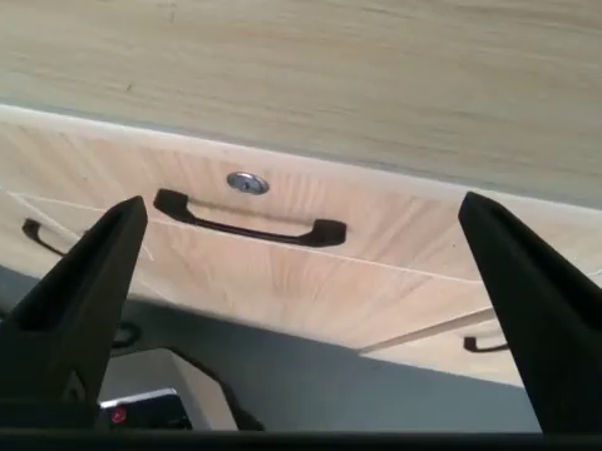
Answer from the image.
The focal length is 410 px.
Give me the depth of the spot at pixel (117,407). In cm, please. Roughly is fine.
82

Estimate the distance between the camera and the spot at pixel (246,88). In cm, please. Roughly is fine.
20

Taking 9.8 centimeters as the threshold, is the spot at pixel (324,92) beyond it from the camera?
yes

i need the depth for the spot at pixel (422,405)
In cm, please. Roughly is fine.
105

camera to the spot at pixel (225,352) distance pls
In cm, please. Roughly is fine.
103

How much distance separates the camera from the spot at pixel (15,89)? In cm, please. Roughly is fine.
19

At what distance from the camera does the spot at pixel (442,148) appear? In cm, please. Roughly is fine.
20

